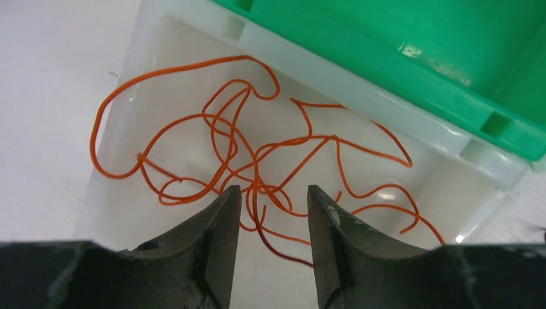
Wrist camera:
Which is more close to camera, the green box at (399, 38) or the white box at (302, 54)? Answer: The white box, it seems.
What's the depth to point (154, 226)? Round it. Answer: Maybe 21 centimeters.
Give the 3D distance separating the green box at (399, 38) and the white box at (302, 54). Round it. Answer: Roughly 9 centimeters in a straight line.
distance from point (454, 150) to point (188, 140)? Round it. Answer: My estimate is 15 centimeters.
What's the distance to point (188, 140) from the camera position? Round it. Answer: 19 centimeters from the camera.
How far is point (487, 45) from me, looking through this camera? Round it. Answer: I'd estimate 15 centimeters.
